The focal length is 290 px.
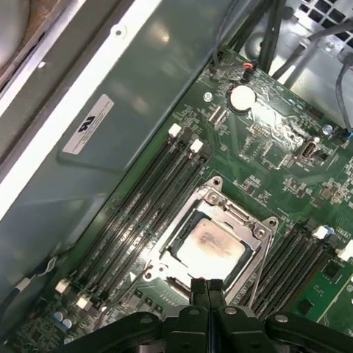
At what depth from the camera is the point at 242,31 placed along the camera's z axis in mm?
251

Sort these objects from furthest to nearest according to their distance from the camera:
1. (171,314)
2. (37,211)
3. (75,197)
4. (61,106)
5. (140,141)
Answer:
(140,141), (75,197), (37,211), (171,314), (61,106)

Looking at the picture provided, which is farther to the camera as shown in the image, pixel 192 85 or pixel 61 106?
pixel 192 85

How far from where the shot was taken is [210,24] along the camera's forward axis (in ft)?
0.615

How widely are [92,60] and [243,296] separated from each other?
20.8 cm

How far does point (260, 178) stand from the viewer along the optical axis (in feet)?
0.766

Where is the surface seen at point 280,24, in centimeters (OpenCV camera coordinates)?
(9.2, -13.5, 25.4)

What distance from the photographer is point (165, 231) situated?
236 mm

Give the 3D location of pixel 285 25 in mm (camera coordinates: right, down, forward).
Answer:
(96, -134, 254)

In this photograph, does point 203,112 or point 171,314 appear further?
point 203,112

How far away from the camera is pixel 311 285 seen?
219mm

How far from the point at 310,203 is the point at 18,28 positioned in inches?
11.42

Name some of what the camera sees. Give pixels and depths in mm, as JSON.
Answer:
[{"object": "case wall", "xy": [67, 168], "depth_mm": 139}, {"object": "cpu cover", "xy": [208, 200], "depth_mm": 229}]

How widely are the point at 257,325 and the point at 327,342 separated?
0.023 metres

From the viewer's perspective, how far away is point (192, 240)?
0.743 feet

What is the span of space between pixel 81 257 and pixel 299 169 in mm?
191

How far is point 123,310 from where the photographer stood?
23.7 cm

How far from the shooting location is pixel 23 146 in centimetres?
9.1
